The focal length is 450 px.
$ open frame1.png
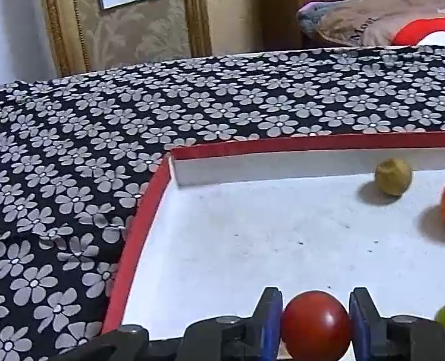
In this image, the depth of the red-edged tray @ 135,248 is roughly 10.8 in.
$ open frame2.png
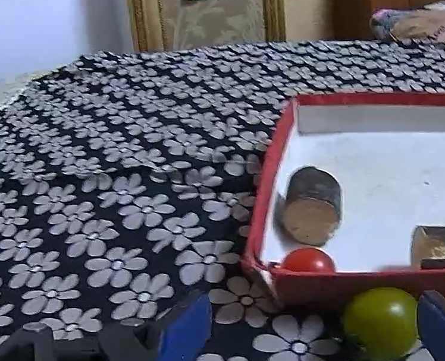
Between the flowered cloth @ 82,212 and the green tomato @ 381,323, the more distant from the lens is the flowered cloth.
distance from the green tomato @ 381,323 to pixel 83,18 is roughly 38.8 in
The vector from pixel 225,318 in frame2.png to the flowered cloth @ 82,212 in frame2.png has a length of 6.3 in.
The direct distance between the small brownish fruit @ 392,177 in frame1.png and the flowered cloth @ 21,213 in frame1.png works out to 12.5 in.
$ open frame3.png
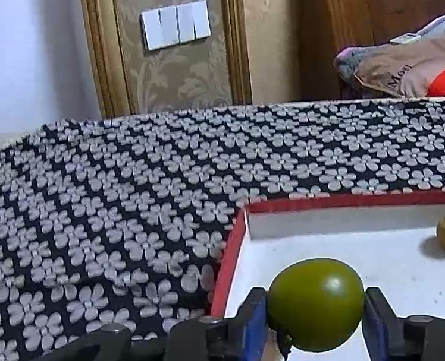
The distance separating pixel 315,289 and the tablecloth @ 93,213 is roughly 14.7 in.
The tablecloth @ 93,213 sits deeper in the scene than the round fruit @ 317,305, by 13.2 in.
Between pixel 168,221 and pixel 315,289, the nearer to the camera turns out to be pixel 315,289.
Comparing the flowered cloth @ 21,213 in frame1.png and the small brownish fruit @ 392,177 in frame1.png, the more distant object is the flowered cloth.
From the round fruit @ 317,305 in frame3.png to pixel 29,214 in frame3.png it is 17.2 in.
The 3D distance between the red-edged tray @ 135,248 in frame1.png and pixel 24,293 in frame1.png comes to 4.0 in.
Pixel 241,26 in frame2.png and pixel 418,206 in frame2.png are 36.0 in apart.
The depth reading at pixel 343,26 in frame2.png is 49.2 in.
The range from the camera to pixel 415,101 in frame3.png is 24.0 in.
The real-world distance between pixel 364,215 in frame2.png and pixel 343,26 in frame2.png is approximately 44.4 in.
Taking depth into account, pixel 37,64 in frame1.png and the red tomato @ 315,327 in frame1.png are 40.4 in apart.
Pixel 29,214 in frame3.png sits 19.1 in from the camera.
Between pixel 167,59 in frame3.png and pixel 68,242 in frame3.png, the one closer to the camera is pixel 68,242 in frame3.png.
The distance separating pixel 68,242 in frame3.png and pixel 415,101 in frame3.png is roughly 20.0 in.
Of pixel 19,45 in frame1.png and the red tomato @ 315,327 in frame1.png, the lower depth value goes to the red tomato @ 315,327 in frame1.png.
